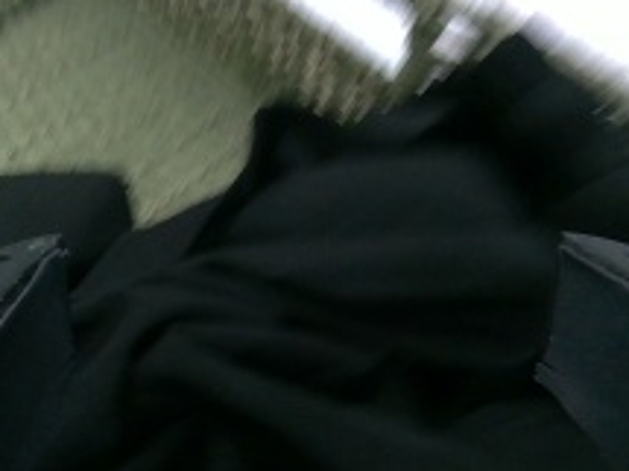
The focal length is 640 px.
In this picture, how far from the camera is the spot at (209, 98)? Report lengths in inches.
Roughly 12.2 in
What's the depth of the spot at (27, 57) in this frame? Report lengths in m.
Roughly 0.314 m
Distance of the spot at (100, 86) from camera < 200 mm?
No
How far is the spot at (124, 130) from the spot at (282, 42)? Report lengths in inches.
Roughly 3.4 in
